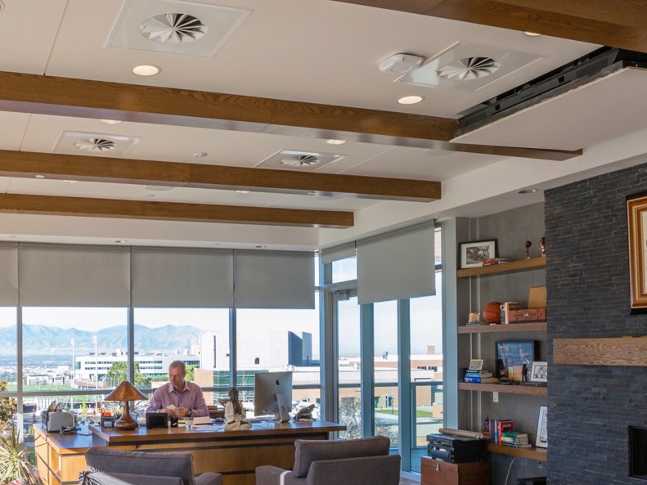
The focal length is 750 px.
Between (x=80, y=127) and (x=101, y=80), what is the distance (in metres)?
0.97

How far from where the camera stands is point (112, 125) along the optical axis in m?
5.18

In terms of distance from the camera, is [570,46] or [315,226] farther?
[315,226]

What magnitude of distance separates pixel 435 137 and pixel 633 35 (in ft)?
5.85

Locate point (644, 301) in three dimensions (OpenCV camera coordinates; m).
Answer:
(2.18, 0.46, 5.78)

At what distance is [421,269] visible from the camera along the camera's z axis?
7.95 m

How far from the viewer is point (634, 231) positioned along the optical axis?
5906mm

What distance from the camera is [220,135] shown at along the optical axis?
18.0ft

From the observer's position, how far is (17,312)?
26.0 feet

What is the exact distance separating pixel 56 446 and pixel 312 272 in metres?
4.82

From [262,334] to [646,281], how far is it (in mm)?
4704

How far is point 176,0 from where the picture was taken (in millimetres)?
3363

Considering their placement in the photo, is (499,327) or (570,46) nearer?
(570,46)

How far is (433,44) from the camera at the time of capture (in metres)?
4.14

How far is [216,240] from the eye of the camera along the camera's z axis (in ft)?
28.2

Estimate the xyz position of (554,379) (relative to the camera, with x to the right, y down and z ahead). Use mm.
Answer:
(1815, 1148, 6448)

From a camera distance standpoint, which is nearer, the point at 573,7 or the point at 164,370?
the point at 573,7

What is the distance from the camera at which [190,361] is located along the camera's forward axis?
888cm

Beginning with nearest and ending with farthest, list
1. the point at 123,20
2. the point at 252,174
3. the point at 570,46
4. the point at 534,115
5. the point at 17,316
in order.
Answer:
the point at 123,20 → the point at 570,46 → the point at 534,115 → the point at 252,174 → the point at 17,316

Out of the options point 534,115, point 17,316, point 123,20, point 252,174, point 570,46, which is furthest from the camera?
point 17,316

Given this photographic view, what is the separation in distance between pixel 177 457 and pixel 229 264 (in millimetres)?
4757

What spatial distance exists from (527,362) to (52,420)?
13.9 ft

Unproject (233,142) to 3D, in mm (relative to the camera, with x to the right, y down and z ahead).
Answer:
(-702, -726, 5709)
